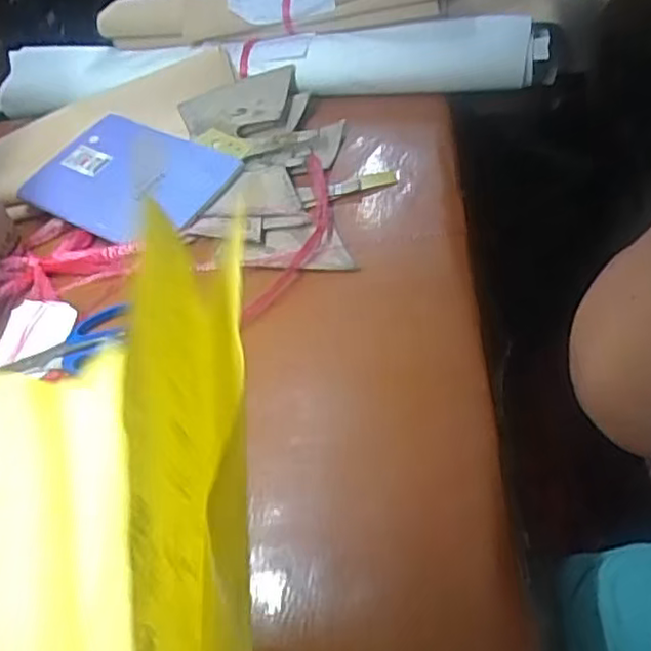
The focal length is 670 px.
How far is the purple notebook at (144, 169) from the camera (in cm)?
71.8
